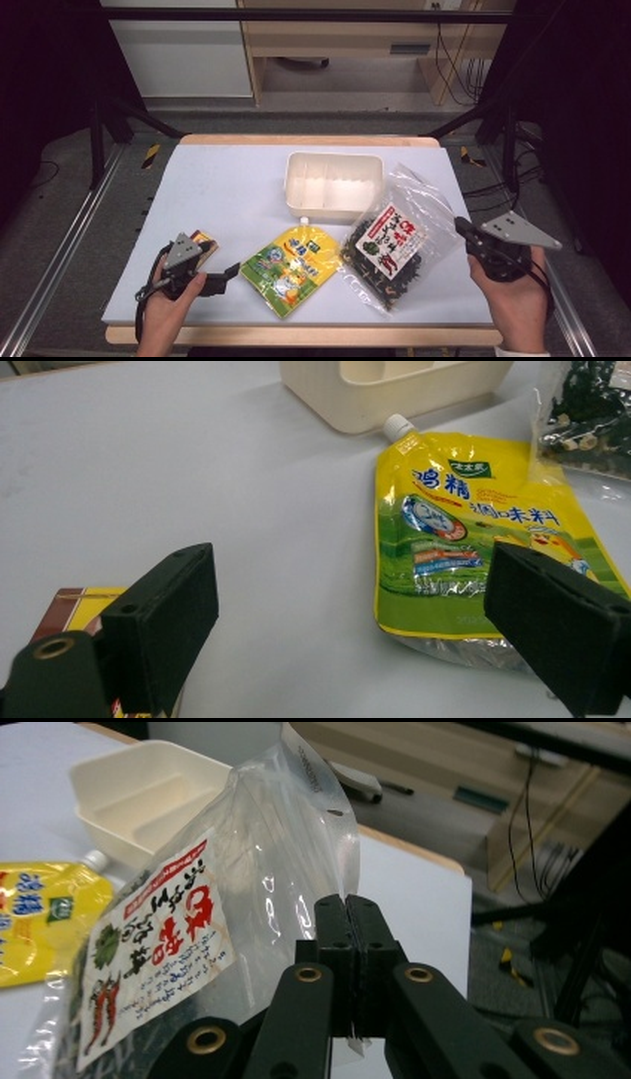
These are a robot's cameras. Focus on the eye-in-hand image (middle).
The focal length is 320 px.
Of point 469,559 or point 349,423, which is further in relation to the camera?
point 349,423

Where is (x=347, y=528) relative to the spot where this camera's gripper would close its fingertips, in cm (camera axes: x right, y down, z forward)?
(1.1, -1.3, 9.9)

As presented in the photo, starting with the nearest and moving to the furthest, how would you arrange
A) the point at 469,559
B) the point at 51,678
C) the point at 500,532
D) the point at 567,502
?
the point at 51,678
the point at 469,559
the point at 500,532
the point at 567,502

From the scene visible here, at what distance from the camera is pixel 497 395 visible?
34.9 cm

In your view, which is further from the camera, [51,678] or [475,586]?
[475,586]

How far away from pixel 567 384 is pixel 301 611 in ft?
0.894

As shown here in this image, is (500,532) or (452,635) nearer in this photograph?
(452,635)

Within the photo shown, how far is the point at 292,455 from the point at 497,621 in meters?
0.204

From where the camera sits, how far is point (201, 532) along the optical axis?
0.203 m

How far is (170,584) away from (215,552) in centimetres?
12.4

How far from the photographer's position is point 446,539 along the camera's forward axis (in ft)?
0.567

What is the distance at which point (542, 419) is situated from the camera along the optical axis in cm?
26.1

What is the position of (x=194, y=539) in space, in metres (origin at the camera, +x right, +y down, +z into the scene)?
(-0.075, 0.000, 0.199)

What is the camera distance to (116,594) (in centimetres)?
14.6

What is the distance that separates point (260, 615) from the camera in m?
0.168

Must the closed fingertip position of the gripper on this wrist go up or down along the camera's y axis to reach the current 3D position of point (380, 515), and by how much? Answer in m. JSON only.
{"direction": "up", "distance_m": 0.021}

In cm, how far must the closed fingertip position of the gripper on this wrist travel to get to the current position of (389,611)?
4.8

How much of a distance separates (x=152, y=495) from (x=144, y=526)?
0.097ft

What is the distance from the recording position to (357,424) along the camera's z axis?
0.872 ft

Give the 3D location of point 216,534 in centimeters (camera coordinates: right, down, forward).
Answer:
(-6.1, -0.3, 20.2)

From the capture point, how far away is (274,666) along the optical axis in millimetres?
152

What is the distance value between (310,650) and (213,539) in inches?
3.57

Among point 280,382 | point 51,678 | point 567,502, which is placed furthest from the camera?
point 280,382

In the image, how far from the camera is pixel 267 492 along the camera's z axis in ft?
0.753

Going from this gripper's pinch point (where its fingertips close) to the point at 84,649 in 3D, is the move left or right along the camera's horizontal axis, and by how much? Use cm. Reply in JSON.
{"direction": "left", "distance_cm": 5.2}

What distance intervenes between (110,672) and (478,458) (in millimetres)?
276

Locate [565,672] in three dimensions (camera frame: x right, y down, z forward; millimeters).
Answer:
(55, 29, 69)
